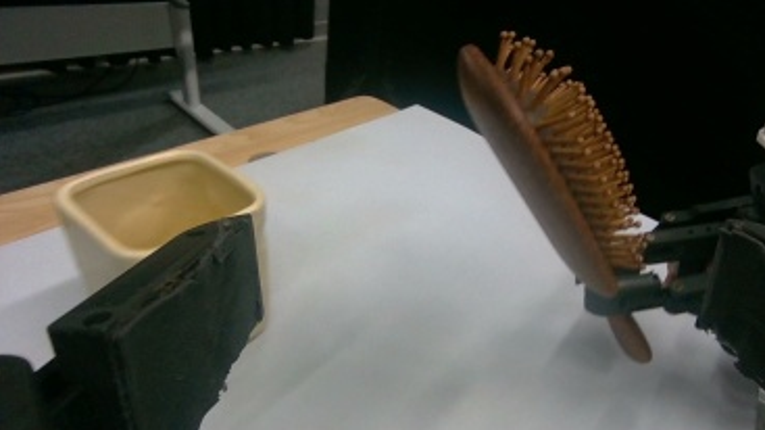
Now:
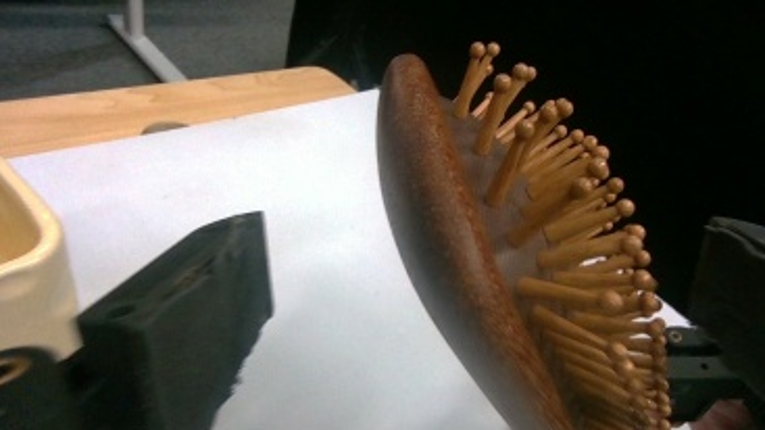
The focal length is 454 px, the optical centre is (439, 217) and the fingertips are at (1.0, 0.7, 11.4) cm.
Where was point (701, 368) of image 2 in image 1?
[688, 233]
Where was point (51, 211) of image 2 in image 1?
[254, 183]
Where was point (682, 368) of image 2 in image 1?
[673, 235]
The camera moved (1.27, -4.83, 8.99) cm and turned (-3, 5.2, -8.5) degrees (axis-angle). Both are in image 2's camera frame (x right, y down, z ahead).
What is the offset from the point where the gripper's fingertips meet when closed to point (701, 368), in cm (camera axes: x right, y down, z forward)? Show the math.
Same point in image 1: (688, 233)
Lens distortion: small
Corrected for the turn = (688, 233) rotated by (3, -5.2, 8.5) degrees = (633, 241)
Shift in y = 241 - 368 = -127 px
Pixels from centre = 241 - 217 = 24 px
Depth = (focal length * move down - pixels from centre * move ahead) / shift = (454 * (-4.83) - 24 * 8.99) / (-127) = (-2192.82 - 215.76) / (-127) = -2408.58 / (-127) = 19.0 cm
Right of the camera: about 11.1 cm
Down from the camera: about 6.4 cm
Offset = (right, down, depth) - fingertips = (11.1, 6.4, 19.0) - (1.0, 0.7, 11.4) = (10.1, 5.7, 7.6) cm
Is that point where the fingertips would close? no
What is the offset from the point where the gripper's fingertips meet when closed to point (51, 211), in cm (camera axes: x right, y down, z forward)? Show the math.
Same point in image 1: (254, 183)
Lens distortion: small
Corrected for the turn = (254, 183) rotated by (3, -5.2, 8.5) degrees = (212, 126)
Shift in x = 212 - 51 = 161 px
Pixels from centre = 212 - 439 = -227 px
Depth = (focal length * move right - pixels from centre * move ahead) / shift = (454 * 1.27 - (-227) * 8.99) / 161 = (576.58 - (-2040.73)) / 161 = 2617.31 / 161 = 16.3 cm
Right of the camera: about -14.1 cm
Down from the camera: about -0.2 cm
Offset = (right, down, depth) - fingertips = (-14.1, -0.2, 16.3) - (1.0, 0.7, 11.4) = (-15.1, -0.9, 4.9) cm
Is that point where the fingertips would close? no
